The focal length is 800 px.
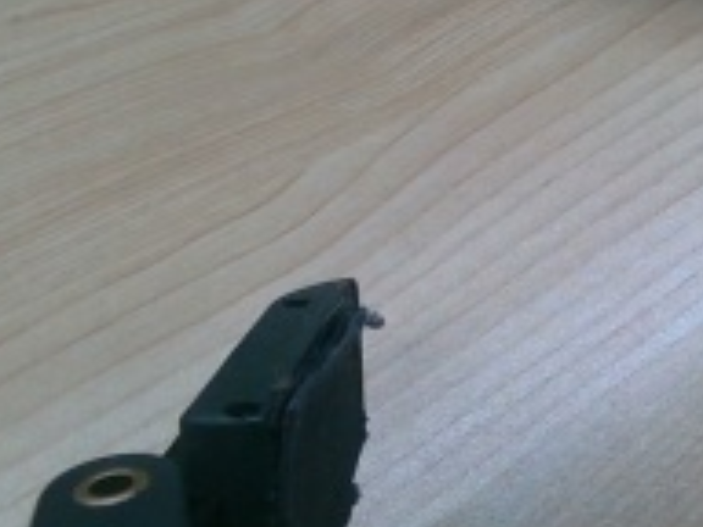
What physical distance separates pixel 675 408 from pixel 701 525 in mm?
20

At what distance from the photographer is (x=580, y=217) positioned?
15.3cm

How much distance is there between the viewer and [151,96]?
0.644ft

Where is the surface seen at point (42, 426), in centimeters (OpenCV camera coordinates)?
(-5.2, 2.8, 14.6)

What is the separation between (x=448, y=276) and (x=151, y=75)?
3.73 inches

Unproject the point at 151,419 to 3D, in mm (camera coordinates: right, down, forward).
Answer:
(-33, 27, 143)

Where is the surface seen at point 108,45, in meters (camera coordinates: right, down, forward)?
(-0.058, -0.053, 0.211)

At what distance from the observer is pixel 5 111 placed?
20.1 centimetres

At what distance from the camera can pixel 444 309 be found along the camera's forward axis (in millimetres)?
146

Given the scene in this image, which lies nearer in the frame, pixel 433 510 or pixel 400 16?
pixel 433 510

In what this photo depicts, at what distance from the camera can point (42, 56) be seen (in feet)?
0.70

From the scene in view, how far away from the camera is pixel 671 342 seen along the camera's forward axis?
13.3 cm

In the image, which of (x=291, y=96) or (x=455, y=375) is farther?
(x=291, y=96)

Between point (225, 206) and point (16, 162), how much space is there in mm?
51

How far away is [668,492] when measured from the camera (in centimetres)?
11.7

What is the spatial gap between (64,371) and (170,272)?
0.03m

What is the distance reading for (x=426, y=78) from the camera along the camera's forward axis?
186 millimetres

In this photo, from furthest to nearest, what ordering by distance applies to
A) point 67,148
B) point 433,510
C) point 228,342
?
point 67,148 > point 228,342 > point 433,510

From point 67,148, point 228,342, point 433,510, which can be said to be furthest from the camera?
point 67,148

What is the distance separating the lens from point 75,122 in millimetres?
195

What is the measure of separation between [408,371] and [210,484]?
0.07 meters

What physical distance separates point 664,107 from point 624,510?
9.3 centimetres
